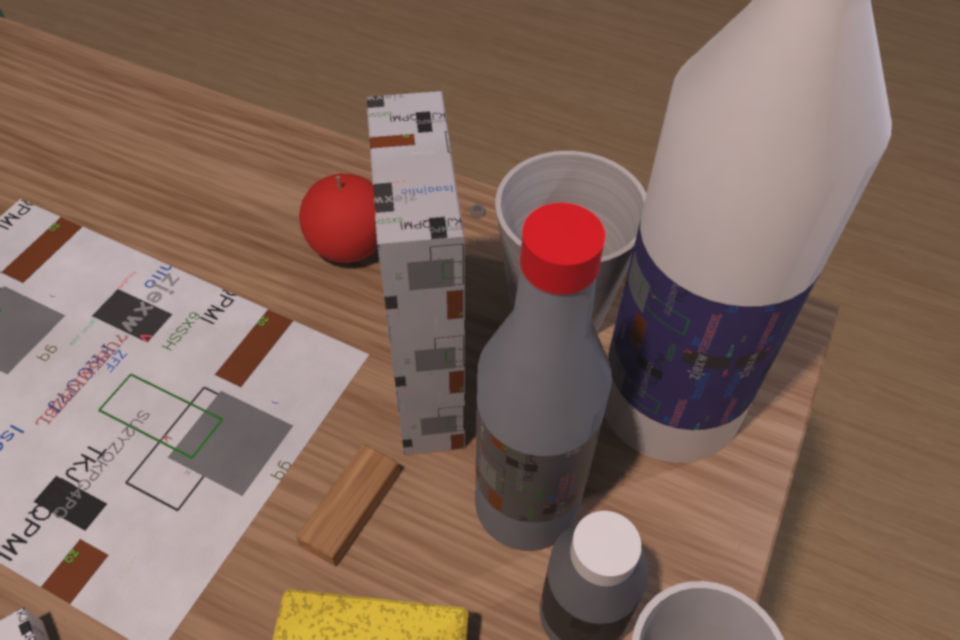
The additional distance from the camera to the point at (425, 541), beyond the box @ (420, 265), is 10.9 cm.
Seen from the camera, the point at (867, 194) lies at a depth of 193.4 cm.
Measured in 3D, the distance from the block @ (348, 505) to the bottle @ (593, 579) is 15.8 cm.
